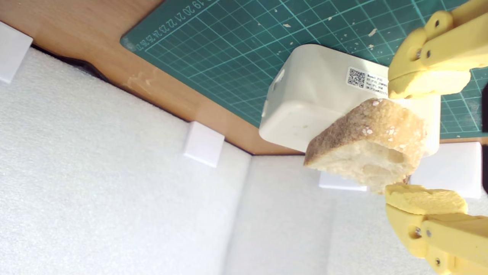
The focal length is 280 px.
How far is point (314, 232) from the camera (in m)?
0.478
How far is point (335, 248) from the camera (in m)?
0.442
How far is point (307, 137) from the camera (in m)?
0.293
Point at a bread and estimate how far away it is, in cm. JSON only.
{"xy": [368, 149], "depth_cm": 21.3}
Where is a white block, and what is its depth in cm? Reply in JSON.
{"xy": [204, 144], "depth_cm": 55.8}
